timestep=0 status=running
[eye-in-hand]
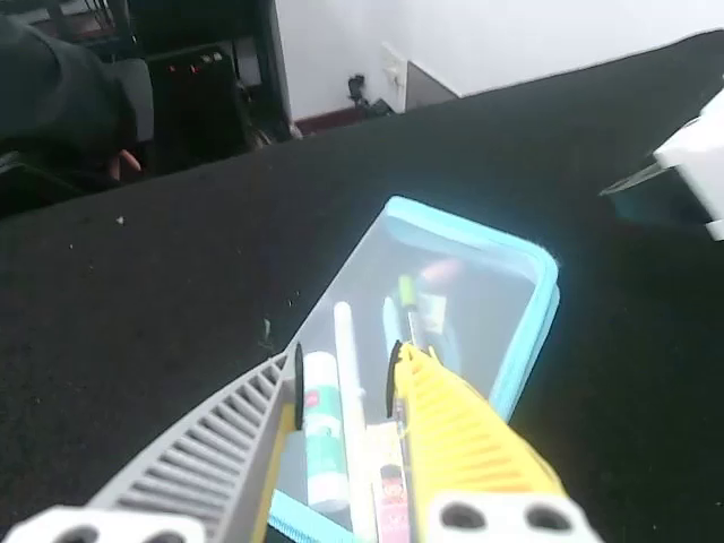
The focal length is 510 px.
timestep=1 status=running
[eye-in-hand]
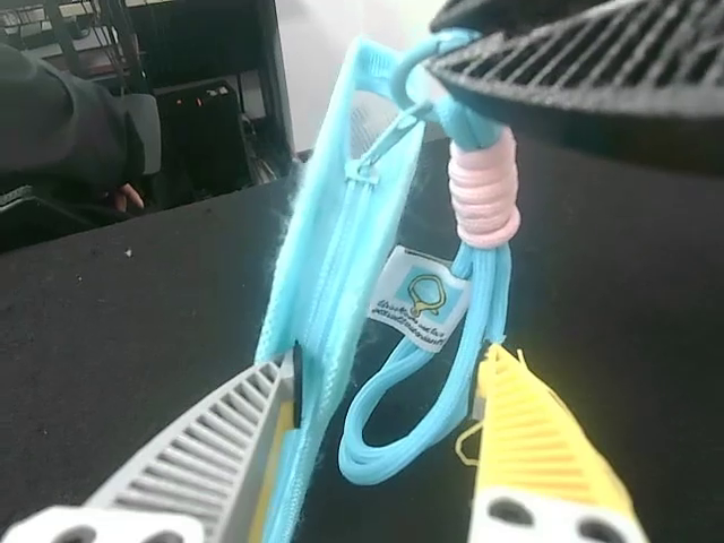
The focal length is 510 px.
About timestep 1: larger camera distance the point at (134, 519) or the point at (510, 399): the point at (510, 399)
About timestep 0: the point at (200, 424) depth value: 96 millimetres
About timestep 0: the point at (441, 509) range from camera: 74 millimetres
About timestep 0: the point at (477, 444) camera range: 94 millimetres
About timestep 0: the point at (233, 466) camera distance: 87 millimetres
